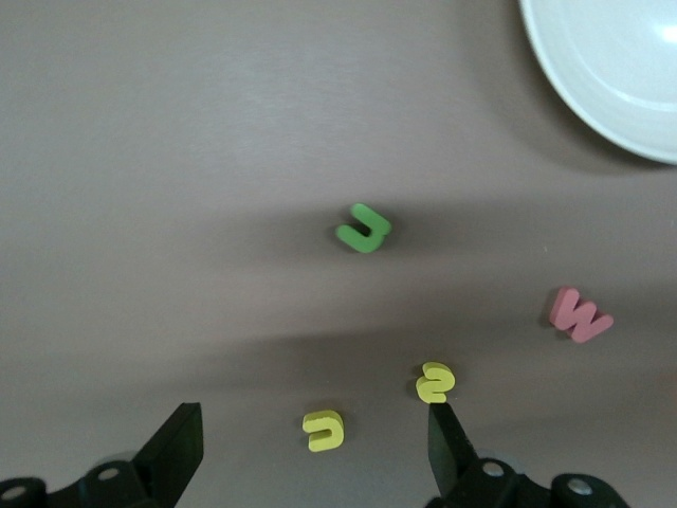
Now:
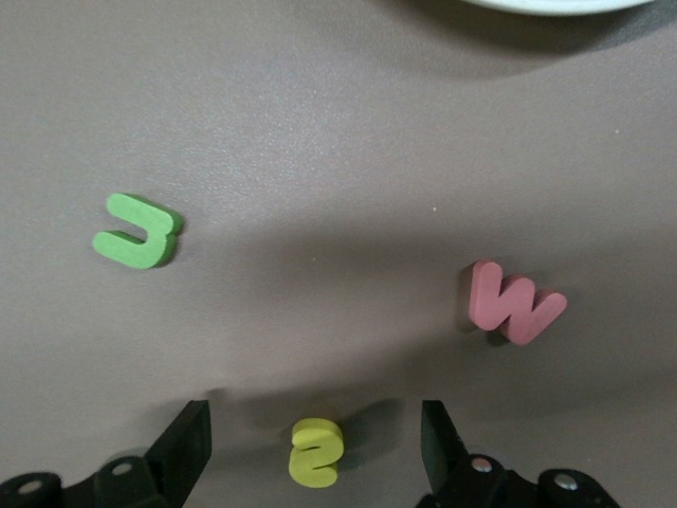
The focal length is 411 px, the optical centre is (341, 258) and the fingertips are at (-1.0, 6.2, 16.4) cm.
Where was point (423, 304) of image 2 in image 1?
[523, 305]
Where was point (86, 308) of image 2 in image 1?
[317, 269]
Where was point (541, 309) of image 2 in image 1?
[596, 323]
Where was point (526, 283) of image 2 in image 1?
[591, 305]
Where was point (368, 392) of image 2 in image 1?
[474, 352]
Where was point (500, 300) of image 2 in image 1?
[573, 313]
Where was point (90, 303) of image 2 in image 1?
[320, 267]
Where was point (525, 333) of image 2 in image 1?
[582, 336]
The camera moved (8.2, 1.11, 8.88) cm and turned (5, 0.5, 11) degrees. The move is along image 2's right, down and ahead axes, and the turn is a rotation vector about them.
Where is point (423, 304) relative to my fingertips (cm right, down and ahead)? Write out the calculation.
Same point in image 1: (523, 305)
Lens distortion: small
Without the rotation = (523, 305) rotated by (-5, -0.5, -11) degrees = (530, 306)
Parallax in x = 530 - 423 = 107 px
Pixels from centre = 530 - 341 = 189 px
Depth = (focal length · move right - pixels from centre · move ahead) / parallax = (411 · 8.2 - 189 · 8.88) / 107 = (3370.2 - 1678.32) / 107 = 1691.88 / 107 = 15.8 cm
Right of the camera = (x - centre x) · depth / focal length = (423 - 341) · 15.8 / 411 = 3.2 cm
Down from the camera = (y - centre y) · depth / focal length = (304 - 258) · 15.8 / 411 = 1.8 cm
From the fingertips = (right, down, depth) - fingertips = (3.2, 1.8, 15.8) - (-1.0, 6.2, 16.4) = (4.2, -4.4, -0.6) cm
Is that point where the fingertips would close? no
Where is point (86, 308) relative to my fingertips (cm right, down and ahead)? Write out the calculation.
Same point in image 1: (317, 269)
Lens distortion: small
Without the rotation = (317, 269) rotated by (-5, -0.5, -11) degrees = (319, 310)
Parallax in x = 319 - 86 = 233 px
Pixels from centre = 319 - 341 = -22 px
Depth = (focal length · move right - pixels from centre · move ahead) / parallax = (411 · 8.2 - (-22) · 8.88) / 233 = (3370.2 - (-195.36)) / 233 = 3565.56 / 233 = 15.3 cm
Right of the camera = (x - centre x) · depth / focal length = (86 - 341) · 15.3 / 411 = -9.5 cm
Down from the camera = (y - centre y) · depth / focal length = (308 - 258) · 15.3 / 411 = 1.9 cm
From the fingertips = (right, down, depth) - fingertips = (-9.5, 1.9, 15.3) - (-1.0, 6.2, 16.4) = (-8.5, -4.3, -1.1) cm
Is that point where the fingertips would close? no
